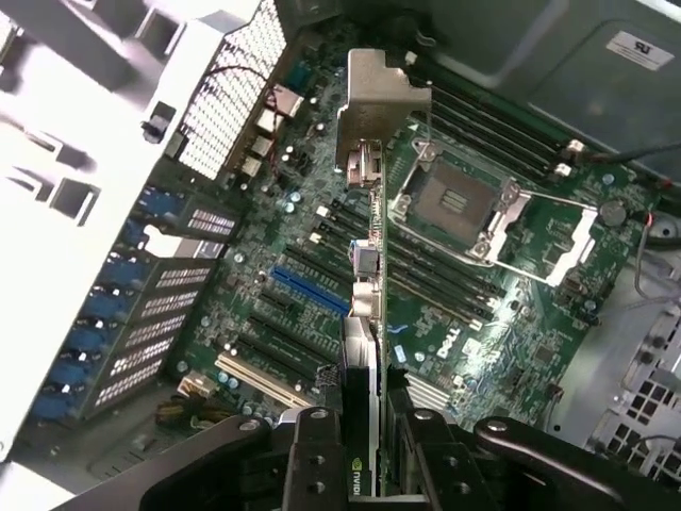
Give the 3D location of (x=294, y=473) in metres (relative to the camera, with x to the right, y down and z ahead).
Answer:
(-0.009, 0.040, 0.079)

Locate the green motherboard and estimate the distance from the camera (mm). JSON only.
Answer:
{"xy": [520, 309], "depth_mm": 328}

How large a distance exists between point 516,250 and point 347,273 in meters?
0.135

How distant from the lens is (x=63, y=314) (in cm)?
19.0

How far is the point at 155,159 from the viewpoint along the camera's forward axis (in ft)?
0.623

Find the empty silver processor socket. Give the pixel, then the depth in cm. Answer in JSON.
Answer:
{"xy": [459, 201], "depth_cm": 33.1}

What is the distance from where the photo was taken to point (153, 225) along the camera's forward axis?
0.229m

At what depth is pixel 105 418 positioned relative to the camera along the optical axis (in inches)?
10.17

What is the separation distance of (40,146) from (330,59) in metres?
0.242

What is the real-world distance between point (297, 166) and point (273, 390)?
17.5 cm

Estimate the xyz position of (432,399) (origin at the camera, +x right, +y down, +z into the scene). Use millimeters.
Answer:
(72, 108, 325)

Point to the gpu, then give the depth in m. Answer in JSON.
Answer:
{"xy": [362, 362], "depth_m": 0.143}

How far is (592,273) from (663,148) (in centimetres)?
10.5

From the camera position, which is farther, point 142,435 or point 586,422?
point 586,422

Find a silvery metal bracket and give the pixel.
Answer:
[384,101]

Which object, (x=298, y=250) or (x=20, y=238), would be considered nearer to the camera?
(x=298, y=250)

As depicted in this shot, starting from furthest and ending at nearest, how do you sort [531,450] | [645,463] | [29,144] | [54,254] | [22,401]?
[54,254] > [29,144] > [645,463] > [22,401] > [531,450]

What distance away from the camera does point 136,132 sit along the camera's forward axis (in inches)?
7.50

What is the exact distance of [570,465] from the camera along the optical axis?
0.277ft

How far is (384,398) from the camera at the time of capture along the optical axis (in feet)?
0.437

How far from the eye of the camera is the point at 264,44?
265mm
